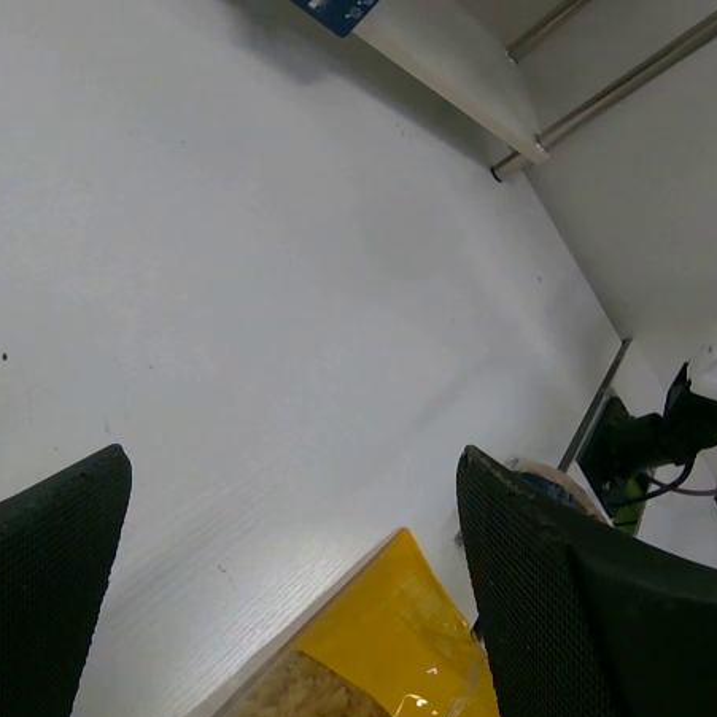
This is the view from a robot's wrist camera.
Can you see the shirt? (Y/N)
N.

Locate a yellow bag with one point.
(395, 684)

